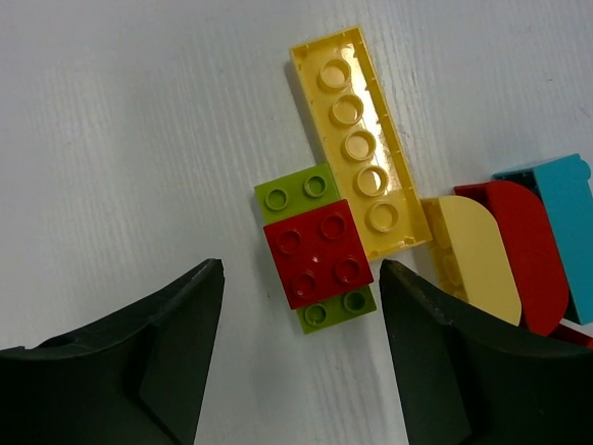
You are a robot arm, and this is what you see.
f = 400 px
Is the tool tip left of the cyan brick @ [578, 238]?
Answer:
Yes.
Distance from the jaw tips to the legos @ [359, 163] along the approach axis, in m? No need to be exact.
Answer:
About 0.04 m.
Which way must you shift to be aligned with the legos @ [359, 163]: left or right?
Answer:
Right, judging by the image.
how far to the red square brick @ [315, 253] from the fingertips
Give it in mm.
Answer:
I'd put it at 14 mm.
